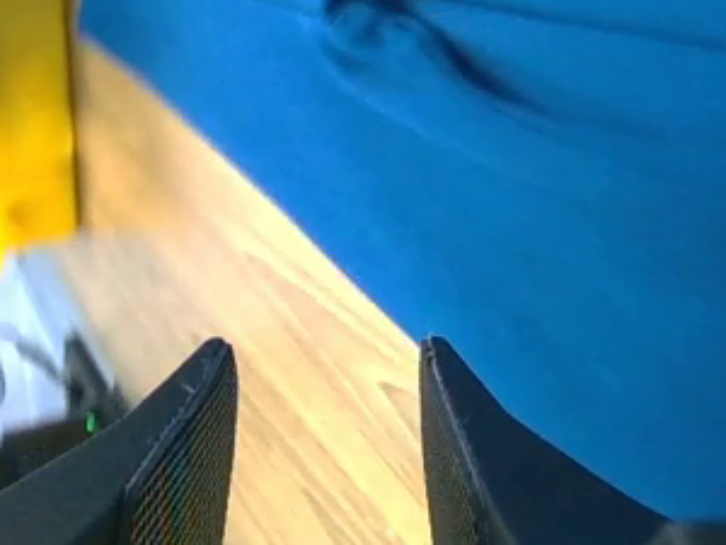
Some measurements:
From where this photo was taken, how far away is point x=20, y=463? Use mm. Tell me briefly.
Close to 552 mm.
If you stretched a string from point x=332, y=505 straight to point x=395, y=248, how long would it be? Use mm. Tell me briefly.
Just about 117 mm.
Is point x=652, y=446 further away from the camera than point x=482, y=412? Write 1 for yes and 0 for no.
1
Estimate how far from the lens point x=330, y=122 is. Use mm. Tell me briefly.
Roughly 264 mm.
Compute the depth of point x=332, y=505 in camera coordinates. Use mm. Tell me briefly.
Estimated at 328 mm.
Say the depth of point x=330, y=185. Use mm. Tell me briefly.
It's roughly 273 mm from the lens.
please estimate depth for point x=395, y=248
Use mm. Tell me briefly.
Around 250 mm.
